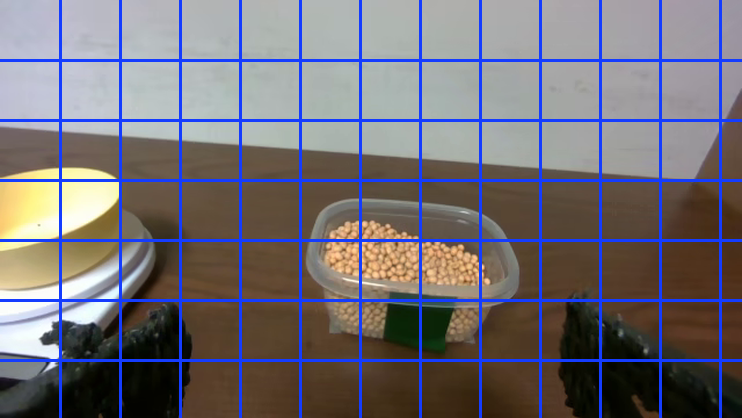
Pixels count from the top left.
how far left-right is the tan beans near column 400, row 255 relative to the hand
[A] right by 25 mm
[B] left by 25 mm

A

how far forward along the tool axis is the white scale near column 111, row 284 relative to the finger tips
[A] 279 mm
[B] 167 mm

B

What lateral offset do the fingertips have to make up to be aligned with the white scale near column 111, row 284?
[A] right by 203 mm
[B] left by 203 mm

B

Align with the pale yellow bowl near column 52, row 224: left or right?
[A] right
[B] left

B

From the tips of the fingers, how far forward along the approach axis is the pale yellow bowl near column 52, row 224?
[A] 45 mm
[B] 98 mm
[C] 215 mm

C

